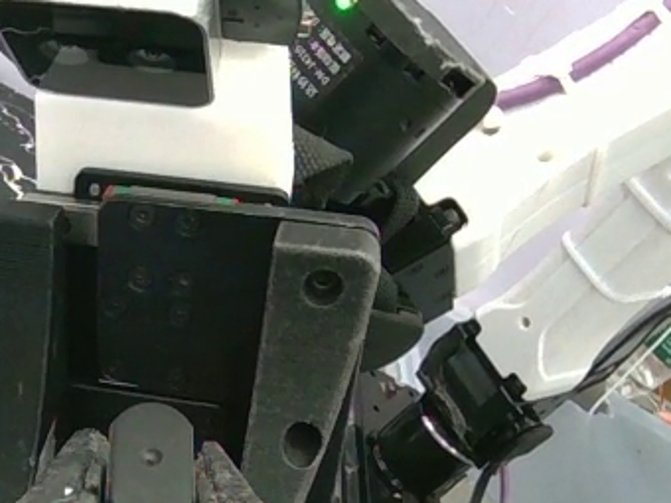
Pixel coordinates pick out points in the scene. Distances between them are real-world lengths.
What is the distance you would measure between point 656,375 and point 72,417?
3.032 ft

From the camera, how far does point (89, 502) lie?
10.2 centimetres

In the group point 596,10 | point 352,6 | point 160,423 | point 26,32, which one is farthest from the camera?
point 596,10

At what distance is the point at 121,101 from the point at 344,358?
72mm

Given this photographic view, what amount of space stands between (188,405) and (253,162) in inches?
2.26

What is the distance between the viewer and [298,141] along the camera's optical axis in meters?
0.24

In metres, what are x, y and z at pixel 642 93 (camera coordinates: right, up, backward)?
(0.108, 0.056, -0.346)

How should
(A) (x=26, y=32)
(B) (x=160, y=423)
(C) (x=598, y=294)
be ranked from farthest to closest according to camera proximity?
(C) (x=598, y=294), (A) (x=26, y=32), (B) (x=160, y=423)

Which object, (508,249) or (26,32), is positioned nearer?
(26,32)

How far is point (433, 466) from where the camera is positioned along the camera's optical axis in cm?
61.9

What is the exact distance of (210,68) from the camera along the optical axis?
0.17 metres

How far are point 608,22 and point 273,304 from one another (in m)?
0.24

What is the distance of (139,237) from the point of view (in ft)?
0.60

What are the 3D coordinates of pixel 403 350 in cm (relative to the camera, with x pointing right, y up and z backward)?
(2.4, -3.7, -32.7)

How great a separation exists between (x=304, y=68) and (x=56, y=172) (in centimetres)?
8.4

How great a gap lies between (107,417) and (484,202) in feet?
0.59

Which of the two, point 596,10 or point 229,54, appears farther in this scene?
point 596,10

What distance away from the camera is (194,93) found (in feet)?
0.59

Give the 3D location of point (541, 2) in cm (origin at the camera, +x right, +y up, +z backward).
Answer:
(15.7, 19.5, -75.0)

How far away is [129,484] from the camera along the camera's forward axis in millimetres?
105

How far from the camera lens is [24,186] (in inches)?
24.61

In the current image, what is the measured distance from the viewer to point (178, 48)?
0.16 meters

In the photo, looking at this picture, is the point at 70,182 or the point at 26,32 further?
the point at 70,182
